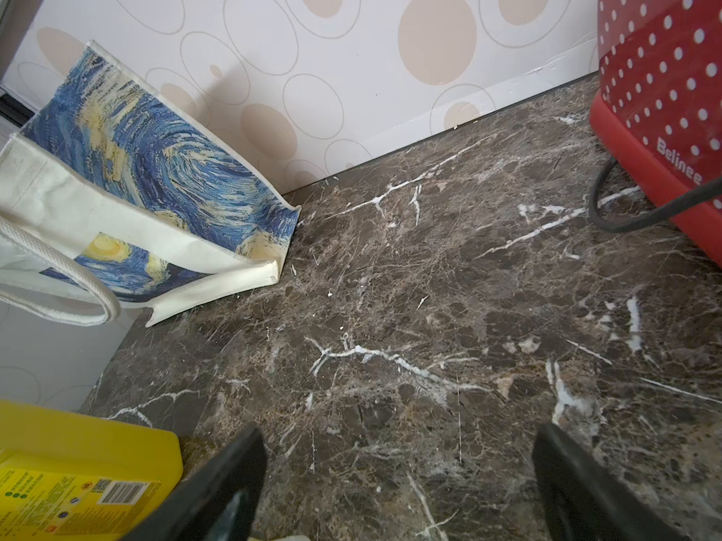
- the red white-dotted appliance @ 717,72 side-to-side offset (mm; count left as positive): -157
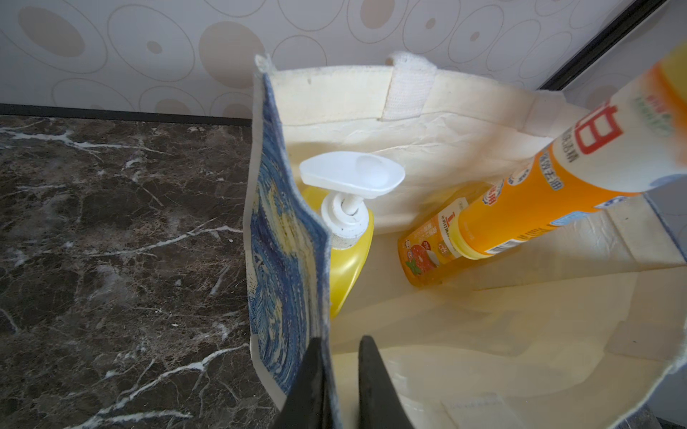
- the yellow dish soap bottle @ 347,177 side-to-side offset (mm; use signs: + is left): -3
